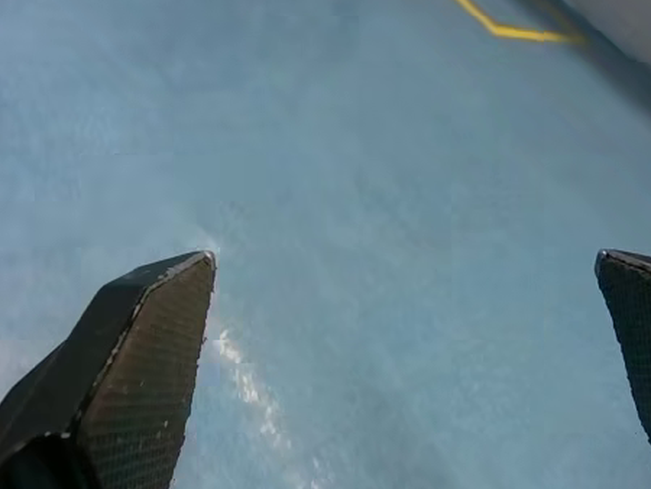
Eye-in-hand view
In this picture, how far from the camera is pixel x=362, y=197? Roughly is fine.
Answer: 25 cm
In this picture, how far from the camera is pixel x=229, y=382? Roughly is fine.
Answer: 17 cm
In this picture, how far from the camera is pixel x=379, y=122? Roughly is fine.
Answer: 31 cm
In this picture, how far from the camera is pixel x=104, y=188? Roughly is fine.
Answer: 20 cm
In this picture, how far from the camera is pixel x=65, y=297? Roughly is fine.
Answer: 17 cm
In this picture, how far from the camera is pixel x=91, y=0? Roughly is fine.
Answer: 27 cm
